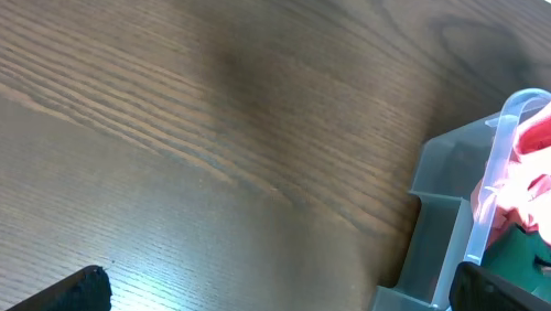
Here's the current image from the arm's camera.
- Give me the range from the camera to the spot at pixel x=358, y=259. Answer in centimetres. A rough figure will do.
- 37 cm
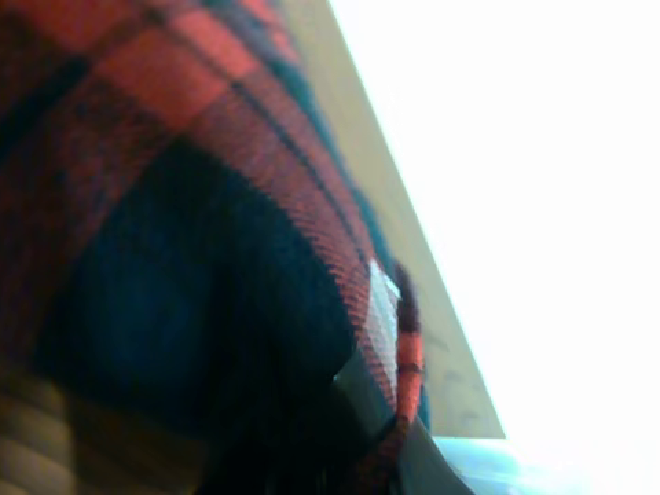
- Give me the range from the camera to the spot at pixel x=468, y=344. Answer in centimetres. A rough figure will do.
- 63 cm
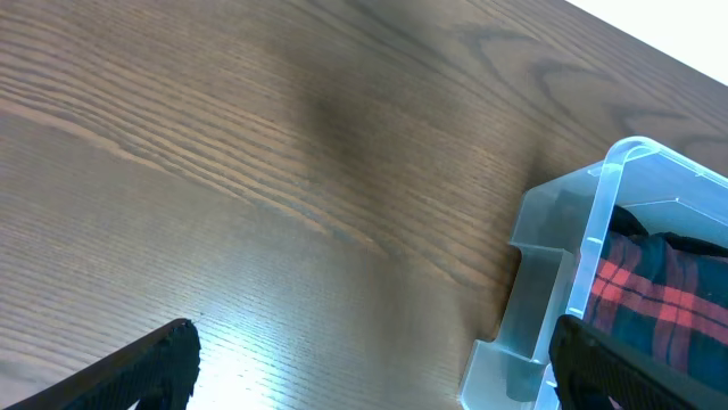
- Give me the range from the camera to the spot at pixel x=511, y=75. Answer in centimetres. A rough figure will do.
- 41 cm
